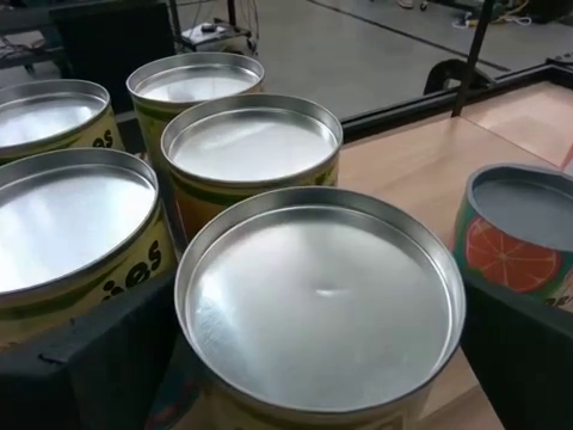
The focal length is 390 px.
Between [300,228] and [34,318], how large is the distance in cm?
7.4

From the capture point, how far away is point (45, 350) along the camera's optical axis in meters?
0.061

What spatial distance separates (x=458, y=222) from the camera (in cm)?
19.0

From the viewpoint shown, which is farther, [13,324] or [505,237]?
[505,237]

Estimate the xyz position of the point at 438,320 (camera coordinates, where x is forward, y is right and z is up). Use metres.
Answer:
(0.091, 0.036, -0.025)

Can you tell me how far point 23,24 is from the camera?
6.762 ft

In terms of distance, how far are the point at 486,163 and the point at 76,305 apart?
30.8 cm

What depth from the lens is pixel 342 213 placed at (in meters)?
0.116

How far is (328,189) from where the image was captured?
0.383 ft

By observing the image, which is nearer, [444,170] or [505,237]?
[505,237]

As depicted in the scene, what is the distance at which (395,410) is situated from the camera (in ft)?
0.250

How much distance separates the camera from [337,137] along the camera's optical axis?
0.146m

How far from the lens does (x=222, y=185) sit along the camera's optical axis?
4.95 inches

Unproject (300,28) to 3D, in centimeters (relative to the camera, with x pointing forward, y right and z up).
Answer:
(379.2, 13.4, 183.1)

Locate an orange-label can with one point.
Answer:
(542, 221)

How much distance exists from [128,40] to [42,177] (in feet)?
7.940

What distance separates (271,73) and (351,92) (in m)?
0.669

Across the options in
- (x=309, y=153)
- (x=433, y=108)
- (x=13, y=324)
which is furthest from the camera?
(x=433, y=108)
